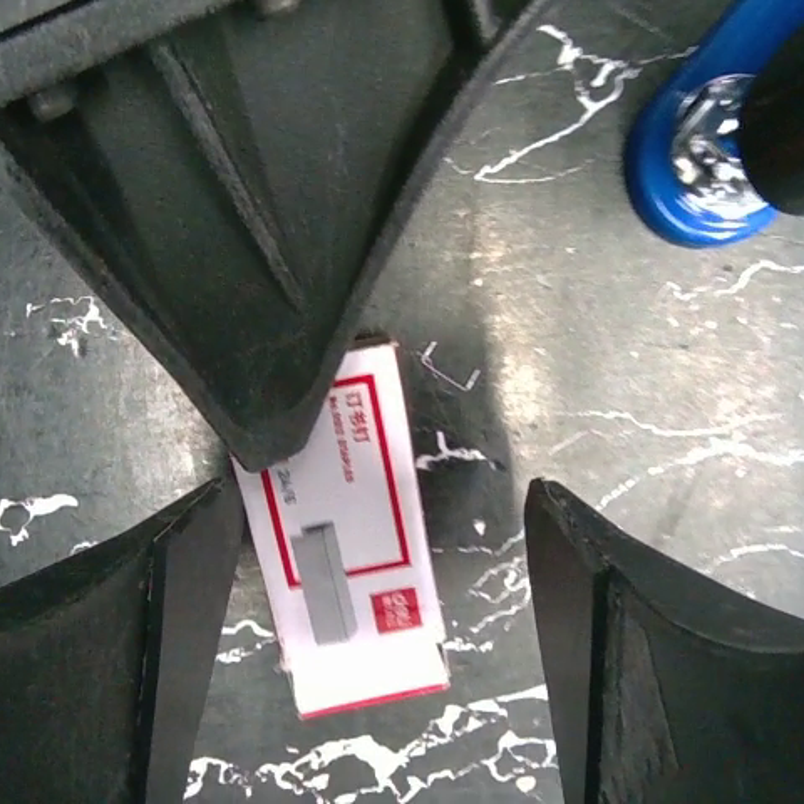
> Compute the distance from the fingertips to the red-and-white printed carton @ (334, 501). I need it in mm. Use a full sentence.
Measured from the fingertips, the red-and-white printed carton is 12 millimeters away.
